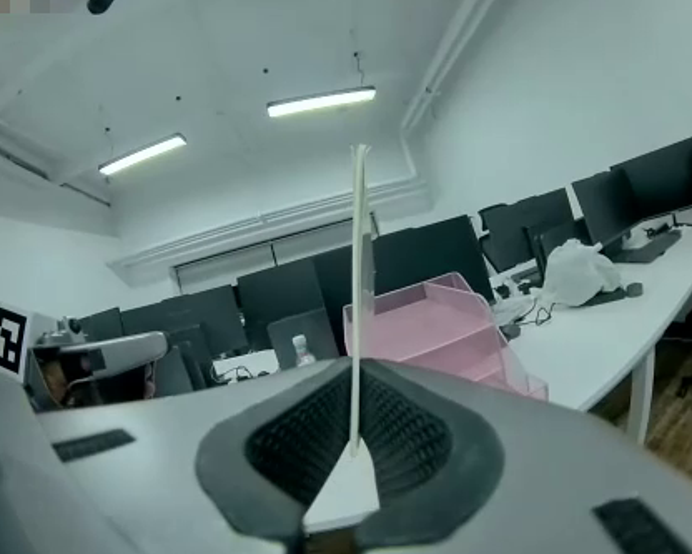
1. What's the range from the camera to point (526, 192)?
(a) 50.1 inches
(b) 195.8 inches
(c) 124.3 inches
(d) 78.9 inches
d
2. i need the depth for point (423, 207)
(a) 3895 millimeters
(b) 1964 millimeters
a
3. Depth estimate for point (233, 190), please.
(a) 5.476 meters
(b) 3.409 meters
b
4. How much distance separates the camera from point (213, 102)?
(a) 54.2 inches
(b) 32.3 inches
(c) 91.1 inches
c
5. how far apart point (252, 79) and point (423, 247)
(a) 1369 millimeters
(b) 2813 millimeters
b
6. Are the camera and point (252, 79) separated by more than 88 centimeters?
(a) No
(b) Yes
b
